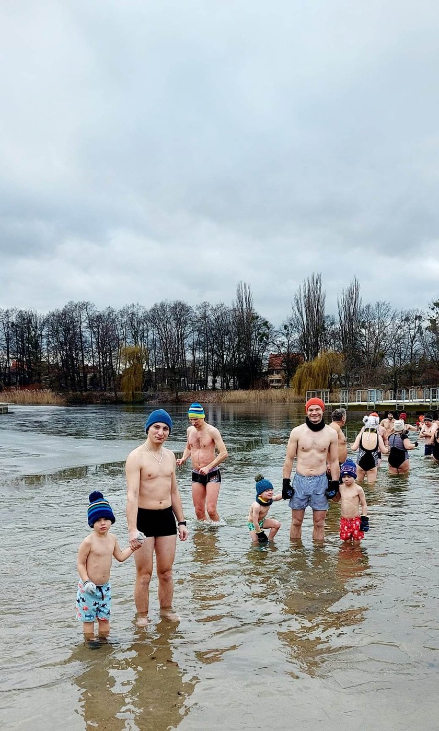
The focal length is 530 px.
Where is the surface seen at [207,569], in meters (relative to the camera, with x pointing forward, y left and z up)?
(6.25, 0.14, -2.39)

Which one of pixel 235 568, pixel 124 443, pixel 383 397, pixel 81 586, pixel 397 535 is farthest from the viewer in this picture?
pixel 383 397

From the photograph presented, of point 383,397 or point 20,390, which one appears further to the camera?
point 20,390

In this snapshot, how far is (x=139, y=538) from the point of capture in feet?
14.3

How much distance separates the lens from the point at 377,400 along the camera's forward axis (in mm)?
44000

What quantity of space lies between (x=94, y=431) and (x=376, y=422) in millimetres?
17112

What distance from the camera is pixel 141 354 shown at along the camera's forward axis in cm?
6450

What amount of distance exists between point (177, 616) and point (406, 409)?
111ft

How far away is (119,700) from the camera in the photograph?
11.8 feet

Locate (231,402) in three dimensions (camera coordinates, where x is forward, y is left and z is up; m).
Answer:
(58.25, -1.34, -4.04)

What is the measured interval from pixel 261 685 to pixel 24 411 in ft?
146

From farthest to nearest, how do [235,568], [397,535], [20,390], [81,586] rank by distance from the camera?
[20,390], [397,535], [235,568], [81,586]

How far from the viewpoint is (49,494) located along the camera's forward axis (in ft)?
35.5

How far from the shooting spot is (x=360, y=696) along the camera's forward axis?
11.8 ft

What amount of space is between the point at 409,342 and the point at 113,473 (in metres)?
58.8

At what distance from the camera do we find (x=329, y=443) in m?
6.65

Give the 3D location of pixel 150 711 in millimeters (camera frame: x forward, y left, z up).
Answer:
(3469, 446, -2247)

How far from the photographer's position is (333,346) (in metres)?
66.1

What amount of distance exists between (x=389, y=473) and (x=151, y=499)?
388 inches

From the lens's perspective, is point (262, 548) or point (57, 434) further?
point (57, 434)

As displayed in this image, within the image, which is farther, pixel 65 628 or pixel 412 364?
pixel 412 364

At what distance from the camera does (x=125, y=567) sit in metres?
6.50

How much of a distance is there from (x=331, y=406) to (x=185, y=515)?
3365cm
